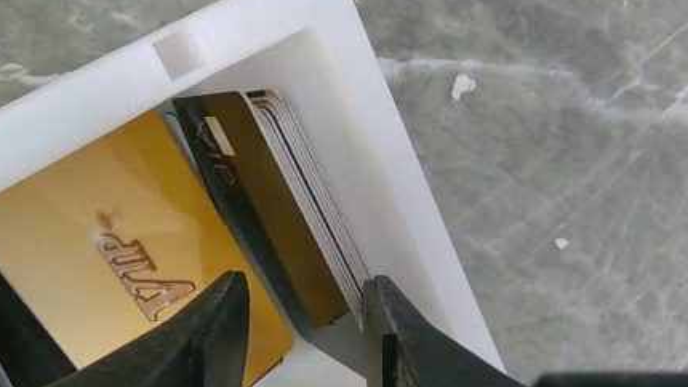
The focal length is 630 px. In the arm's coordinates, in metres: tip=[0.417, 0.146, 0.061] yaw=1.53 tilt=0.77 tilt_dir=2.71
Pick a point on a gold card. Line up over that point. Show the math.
Gold card: at (109, 237)
Spot straight below the gripper: (315, 279)
Gap right in the image ≈ -0.045 m
Gap up in the image ≈ 0.008 m
Image right, in the arm's axes = (cos(yaw), sin(yaw)) = (cos(1.53), sin(1.53)) = (0.041, 0.999)
Image up, in the arm's axes = (-sin(yaw), cos(yaw)) = (-0.999, 0.041)
Move = gap right × image right + gap up × image up = -0.045 × (0.041, 0.999) + 0.008 × (-0.999, 0.041) = (-0.010, -0.045) m
New position = tip + move = (0.417, 0.146) + (-0.010, -0.045) = (0.407, 0.101) m
Distance to move = √((-0.010)² + (-0.045)²) = 0.046 m
Lined up to begin with (within 0.02 m)? 0.046 ≥ 0.02, so no
